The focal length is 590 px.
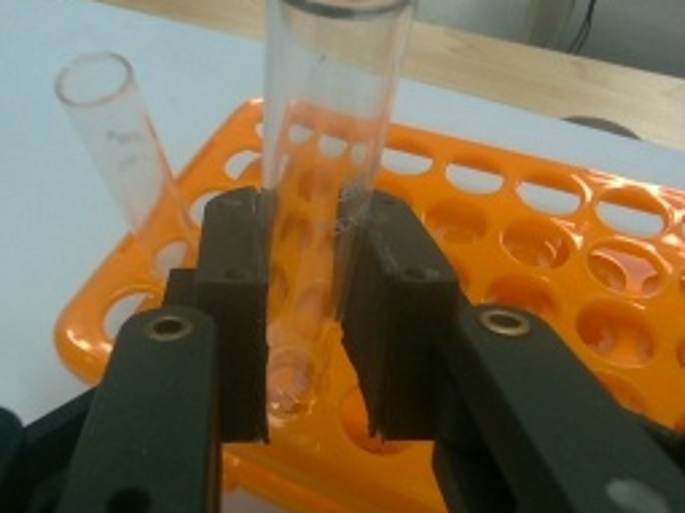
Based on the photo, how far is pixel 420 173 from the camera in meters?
0.19

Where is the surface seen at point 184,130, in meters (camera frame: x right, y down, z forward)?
(-0.079, -0.063, 0.280)

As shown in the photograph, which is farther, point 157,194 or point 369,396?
point 157,194

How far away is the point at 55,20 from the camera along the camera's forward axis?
352 millimetres

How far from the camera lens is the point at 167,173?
134mm

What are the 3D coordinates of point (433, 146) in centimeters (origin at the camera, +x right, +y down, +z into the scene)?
(3.0, -3.7, 19.9)

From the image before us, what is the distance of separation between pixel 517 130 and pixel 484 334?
235 mm

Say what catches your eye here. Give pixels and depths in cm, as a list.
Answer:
- orange rack (554, 256): 17.4 cm

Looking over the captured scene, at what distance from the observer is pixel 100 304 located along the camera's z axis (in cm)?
15.1

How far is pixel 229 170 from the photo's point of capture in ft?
0.63

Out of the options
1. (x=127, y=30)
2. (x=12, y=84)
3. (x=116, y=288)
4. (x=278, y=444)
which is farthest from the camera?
(x=127, y=30)

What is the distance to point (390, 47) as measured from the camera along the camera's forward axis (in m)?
0.06

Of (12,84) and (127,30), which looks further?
(127,30)

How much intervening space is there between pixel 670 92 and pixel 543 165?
20.7 cm

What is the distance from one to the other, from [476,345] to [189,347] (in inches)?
1.34

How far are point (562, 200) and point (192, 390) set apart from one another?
6.46 inches

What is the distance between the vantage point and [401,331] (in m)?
0.08

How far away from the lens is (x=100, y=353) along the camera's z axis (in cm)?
14.2
